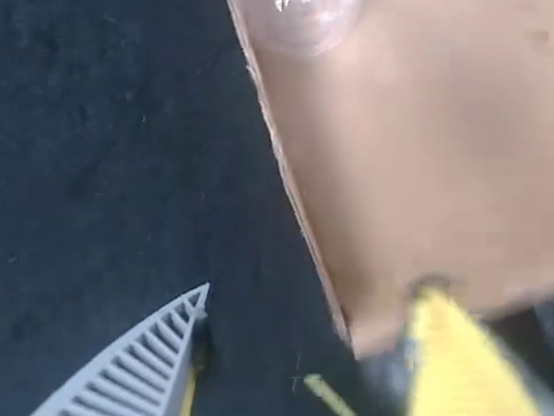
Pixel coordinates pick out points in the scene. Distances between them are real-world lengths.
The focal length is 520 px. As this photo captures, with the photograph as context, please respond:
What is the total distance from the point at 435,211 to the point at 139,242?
11.0 cm

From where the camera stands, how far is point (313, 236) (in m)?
0.19

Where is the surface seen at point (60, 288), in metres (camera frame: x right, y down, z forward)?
(-0.082, 0.030, 0.196)

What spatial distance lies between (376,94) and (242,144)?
2.06 inches

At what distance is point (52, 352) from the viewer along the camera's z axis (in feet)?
0.64

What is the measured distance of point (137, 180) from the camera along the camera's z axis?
0.20 m

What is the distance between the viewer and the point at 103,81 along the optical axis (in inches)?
7.75

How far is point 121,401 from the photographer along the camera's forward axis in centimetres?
9.1

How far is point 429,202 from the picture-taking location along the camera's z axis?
190 millimetres

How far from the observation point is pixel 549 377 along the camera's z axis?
18.6cm

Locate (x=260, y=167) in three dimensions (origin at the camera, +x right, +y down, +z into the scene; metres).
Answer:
(-0.006, -0.015, 0.194)

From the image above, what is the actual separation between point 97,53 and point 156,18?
1.00 inches

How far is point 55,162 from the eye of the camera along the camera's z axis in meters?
0.20

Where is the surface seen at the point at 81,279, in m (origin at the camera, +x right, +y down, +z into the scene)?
(-0.074, 0.027, 0.195)

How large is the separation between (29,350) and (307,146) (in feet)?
0.43

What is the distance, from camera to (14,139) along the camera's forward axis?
0.649 feet

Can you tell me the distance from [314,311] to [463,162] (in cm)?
7.7

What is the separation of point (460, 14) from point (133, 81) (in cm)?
12.2
